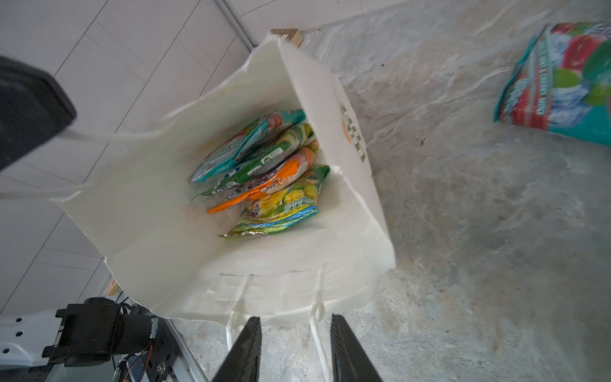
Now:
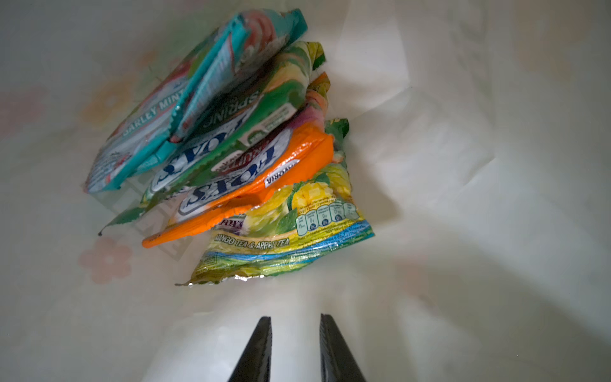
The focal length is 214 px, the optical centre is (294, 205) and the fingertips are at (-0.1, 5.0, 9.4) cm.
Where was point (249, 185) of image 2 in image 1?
[261, 186]
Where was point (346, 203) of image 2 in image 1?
[309, 198]
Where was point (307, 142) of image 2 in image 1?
[291, 168]
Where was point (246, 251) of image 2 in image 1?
[256, 223]
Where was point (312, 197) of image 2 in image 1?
[294, 195]
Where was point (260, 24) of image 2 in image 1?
[274, 120]
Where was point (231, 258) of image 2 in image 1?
[249, 225]
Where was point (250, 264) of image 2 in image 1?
[258, 228]
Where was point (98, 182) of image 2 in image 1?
[197, 176]
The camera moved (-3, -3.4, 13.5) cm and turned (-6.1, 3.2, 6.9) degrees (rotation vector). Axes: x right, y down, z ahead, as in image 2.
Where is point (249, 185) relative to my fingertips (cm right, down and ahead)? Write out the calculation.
Same point in image 1: (261, 186)
Lens distortion: small
Corrected for the turn = (261, 186) rotated by (6.1, -3.2, -6.9) degrees = (245, 167)
Shift in y = 167 - 185 = -18 px
Pixels from centre = 167 - 205 = -38 px
Depth = (focal length * move down - pixels from centre * move ahead) / shift = (214 * (-3.4) - (-38) * 13.5) / (-18) = (-727.6 - (-513)) / (-18) = -214.6 / (-18) = 11.9 cm
Right of the camera = (x - centre x) * depth / focal length = (249 - 294) * 11.9 / 214 = -2.5 cm
Down from the camera = (y - centre y) * depth / focal length = (185 - 205) * 11.9 / 214 = -1.1 cm
Offset = (right, down, depth) - fingertips = (-2.5, -1.1, 11.9) - (-0.1, 5.0, 9.4) = (-2.4, -6.1, 2.5) cm
Between the fingers? no
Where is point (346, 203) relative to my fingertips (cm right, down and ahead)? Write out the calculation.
Same point in image 1: (309, 198)
Lens distortion: small
Corrected for the turn = (309, 198) rotated by (6.1, -3.2, -6.9) degrees = (295, 174)
Shift in x = 295 - 346 = -51 px
Pixels from centre = 295 - 294 = 1 px
Depth = (focal length * move right - pixels from centre * move ahead) / shift = (214 * (-3) - 1 * 13.5) / (-51) = (-642 - 13.5) / (-51) = -655.5 / (-51) = 12.9 cm
Right of the camera = (x - centre x) * depth / focal length = (346 - 294) * 12.9 / 214 = 3.1 cm
Down from the camera = (y - centre y) * depth / focal length = (203 - 205) * 12.9 / 214 = -0.1 cm
Offset = (right, down, depth) - fingertips = (3.1, -0.1, 12.9) - (-0.1, 5.0, 9.4) = (3.2, -5.1, 3.5) cm
Between the fingers? no
